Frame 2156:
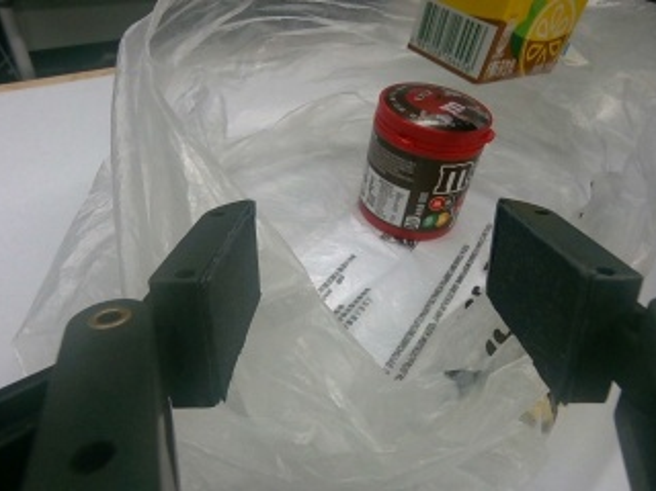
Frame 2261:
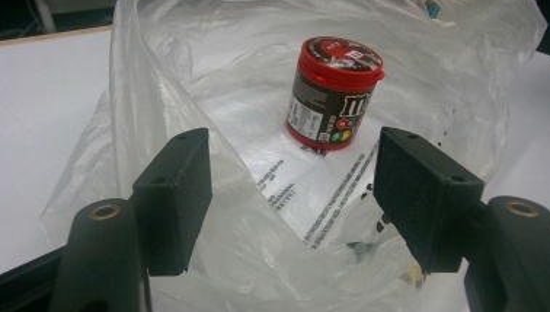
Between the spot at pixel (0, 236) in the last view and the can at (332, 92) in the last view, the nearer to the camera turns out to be the spot at pixel (0, 236) in the last view.
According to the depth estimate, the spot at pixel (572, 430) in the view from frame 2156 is 19 centimetres from the camera.
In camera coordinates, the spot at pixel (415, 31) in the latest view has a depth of 29 centimetres.
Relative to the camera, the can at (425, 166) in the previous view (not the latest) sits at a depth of 23 centimetres.
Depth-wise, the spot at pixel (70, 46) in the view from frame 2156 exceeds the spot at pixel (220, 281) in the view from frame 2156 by 161 centimetres.
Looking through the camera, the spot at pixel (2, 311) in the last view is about 6 centimetres away.
